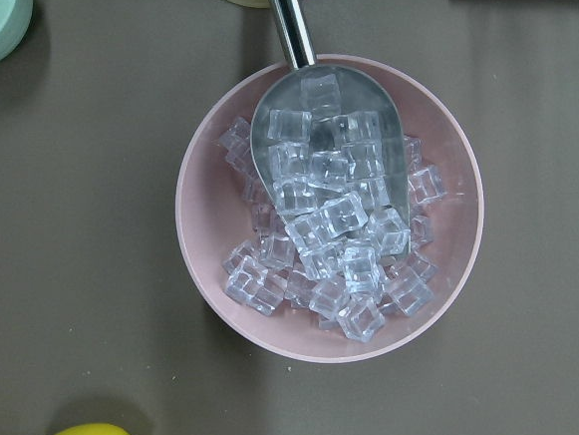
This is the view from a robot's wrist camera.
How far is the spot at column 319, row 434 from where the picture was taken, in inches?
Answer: About 15 inches.
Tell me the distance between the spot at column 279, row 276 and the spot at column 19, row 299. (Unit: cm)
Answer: About 24 centimeters.
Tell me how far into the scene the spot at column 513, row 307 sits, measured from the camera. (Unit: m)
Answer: About 0.38 meters.
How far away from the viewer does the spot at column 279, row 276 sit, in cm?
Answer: About 33 centimeters.
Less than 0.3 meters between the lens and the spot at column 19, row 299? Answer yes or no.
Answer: No.
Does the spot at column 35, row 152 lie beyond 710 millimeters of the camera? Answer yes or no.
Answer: No.
